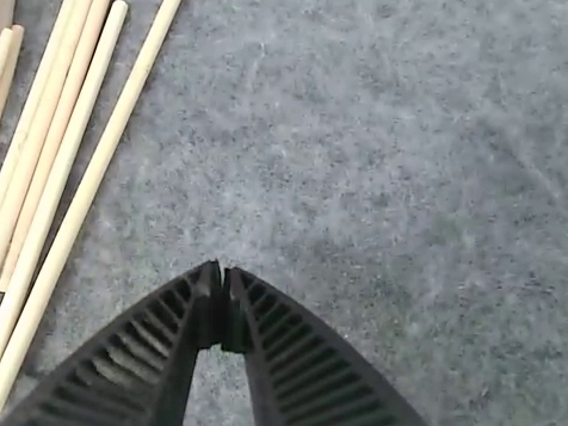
depth of pixel (446, 310)
Answer in millimetres.
=> 159 millimeters
Checking: how far is pixel (446, 310) from pixel (318, 255)? Answer in millimetres.
=> 40 millimeters
Depth to pixel (444, 333), please. Answer in millimetres.
=> 157 millimeters
Which is farther from the spot the photo was taken from, pixel (61, 405) or pixel (54, 68)?
=> pixel (54, 68)
Where along the depth axis is pixel (448, 383), counting from the camera? Answer in millimetres.
=> 153 millimeters
please estimate depth for pixel (93, 48)
Answer in millimetres.
=> 192 millimeters
Find the distance between pixel (318, 255) and the camera. Answer in millimetres.
=> 167 millimeters
